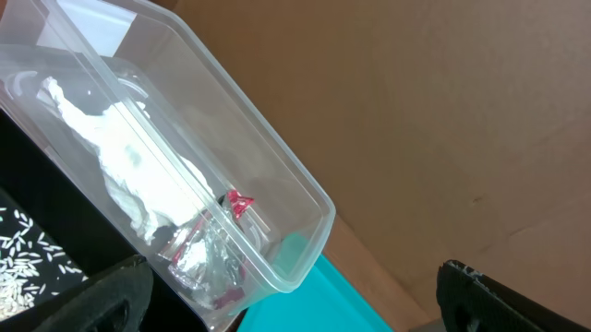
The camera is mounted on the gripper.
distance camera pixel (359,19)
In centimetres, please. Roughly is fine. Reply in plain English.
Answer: Pixel (359,19) has a depth from the camera of 54 cm.
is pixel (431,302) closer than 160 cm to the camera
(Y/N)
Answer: Y.
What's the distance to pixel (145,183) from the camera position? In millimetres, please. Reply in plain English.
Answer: The camera sees pixel (145,183) at a depth of 256 mm.
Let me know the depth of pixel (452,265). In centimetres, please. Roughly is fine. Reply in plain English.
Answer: In this image, the depth of pixel (452,265) is roughly 9 cm.
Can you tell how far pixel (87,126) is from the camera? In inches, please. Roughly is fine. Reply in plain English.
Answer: From the viewpoint of this photo, pixel (87,126) is 10 in away.
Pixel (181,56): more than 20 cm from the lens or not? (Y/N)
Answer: Y.
